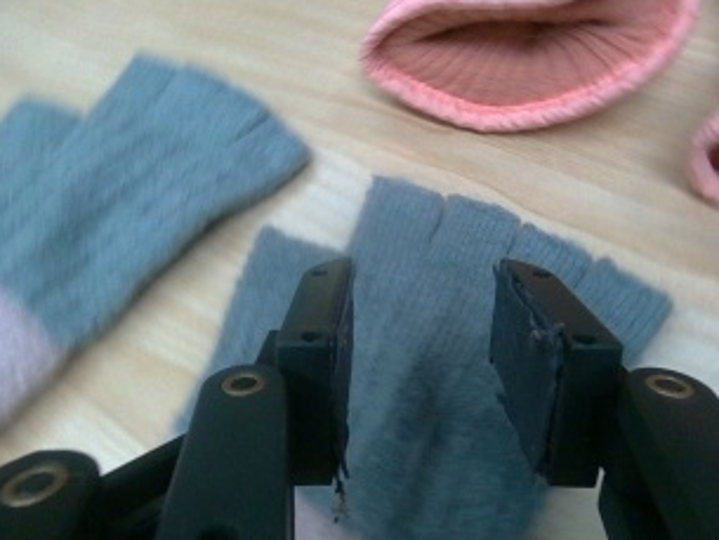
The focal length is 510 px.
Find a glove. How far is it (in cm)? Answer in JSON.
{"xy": [500, 62], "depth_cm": 17.1}
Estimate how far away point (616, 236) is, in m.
0.163
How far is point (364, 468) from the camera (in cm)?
11.5
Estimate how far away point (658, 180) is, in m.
0.171
